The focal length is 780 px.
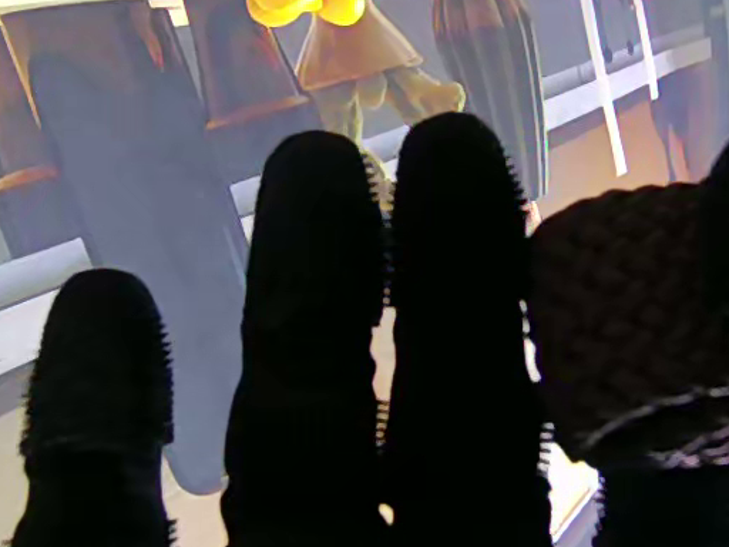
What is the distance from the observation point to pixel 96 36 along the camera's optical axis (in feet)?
1.262

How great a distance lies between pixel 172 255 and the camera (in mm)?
411

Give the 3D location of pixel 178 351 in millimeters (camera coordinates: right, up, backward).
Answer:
(-95, -40, -413)

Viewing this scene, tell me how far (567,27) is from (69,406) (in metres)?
0.680

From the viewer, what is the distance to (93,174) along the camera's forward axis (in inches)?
15.08

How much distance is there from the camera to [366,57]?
20.10 inches

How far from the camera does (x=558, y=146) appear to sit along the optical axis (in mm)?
689

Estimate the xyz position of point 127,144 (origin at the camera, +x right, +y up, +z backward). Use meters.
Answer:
(-0.115, 0.063, -0.394)

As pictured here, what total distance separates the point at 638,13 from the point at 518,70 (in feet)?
0.841

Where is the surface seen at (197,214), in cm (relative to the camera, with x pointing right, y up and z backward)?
(-8.7, 3.1, -42.2)

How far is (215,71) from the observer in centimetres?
43.0

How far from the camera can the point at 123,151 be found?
1.289 feet

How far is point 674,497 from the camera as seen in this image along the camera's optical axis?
0.108 meters

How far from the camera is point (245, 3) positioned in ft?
1.458
